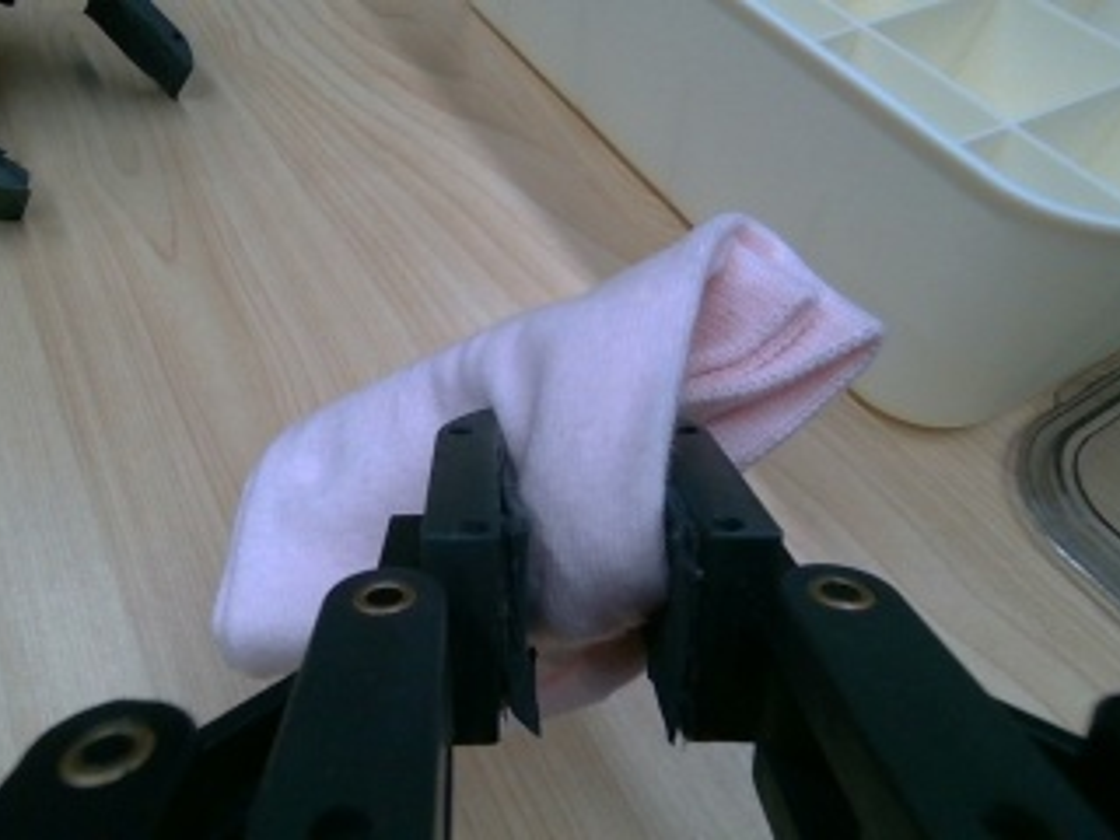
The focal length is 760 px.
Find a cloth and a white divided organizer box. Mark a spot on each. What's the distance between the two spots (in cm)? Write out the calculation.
Cloth: pixel (719, 341), depth ~ 10.3 cm
White divided organizer box: pixel (883, 131), depth ~ 15.9 cm
Gap in the image plane ~ 7.1 cm
Depth gap = 15.9 - 10.3 = 5.6 cm
Total distance = sqrt(gap in the image plane**2 + depth gap**2) = sqrt(7.1**2 + 5.6**2) = 9.0 cm
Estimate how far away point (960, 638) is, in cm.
17.1
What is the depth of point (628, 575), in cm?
8.3
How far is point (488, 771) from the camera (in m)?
0.153
